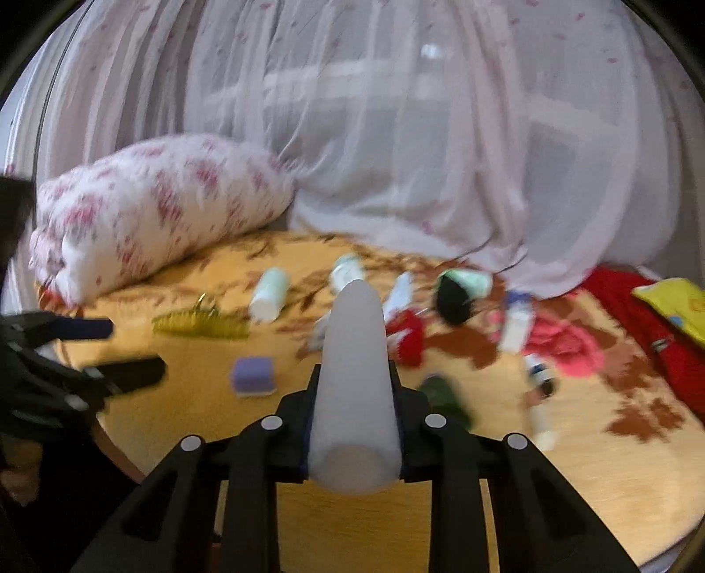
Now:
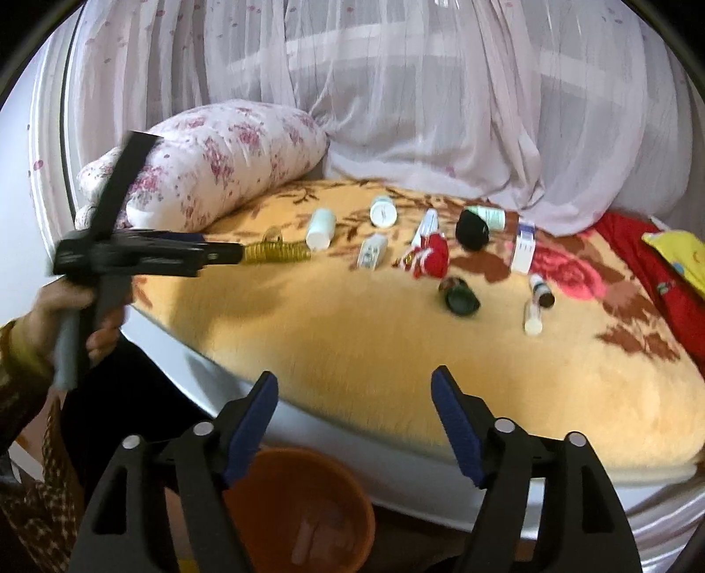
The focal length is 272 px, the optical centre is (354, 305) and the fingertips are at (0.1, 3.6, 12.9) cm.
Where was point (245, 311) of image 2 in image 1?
[156, 411]
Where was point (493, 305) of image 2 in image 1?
[487, 407]
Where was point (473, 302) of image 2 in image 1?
[465, 418]
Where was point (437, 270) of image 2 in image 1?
[413, 358]
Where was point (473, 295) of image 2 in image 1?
[465, 406]
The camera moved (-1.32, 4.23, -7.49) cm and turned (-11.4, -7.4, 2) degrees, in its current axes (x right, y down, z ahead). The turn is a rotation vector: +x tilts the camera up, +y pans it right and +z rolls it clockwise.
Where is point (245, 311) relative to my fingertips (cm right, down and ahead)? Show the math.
In image 1: (156, 411)
Lens distortion: too large to triangulate
Estimated depth ~ 25.2 cm
Right of the camera ~ -10.8 cm
Down from the camera ~ 0.6 cm
Offset = (right, down, depth) - fingertips = (-10.8, 0.6, 25.2) - (0.1, 3.6, 12.9) = (-10.9, -3.0, 12.3) cm
If I closed now, would that point be between the fingertips? no
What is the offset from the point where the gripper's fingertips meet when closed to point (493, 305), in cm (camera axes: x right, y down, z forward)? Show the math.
In image 1: (487, 407)
Lens distortion: too large to triangulate
Estimated depth ~ 27.0 cm
Right of the camera ~ 15.2 cm
Down from the camera ~ 0.0 cm
Offset = (right, down, depth) - fingertips = (15.2, 0.0, 27.0) - (0.1, 3.6, 12.9) = (15.1, -3.6, 14.1) cm
If I closed now, would that point be between the fingertips? no
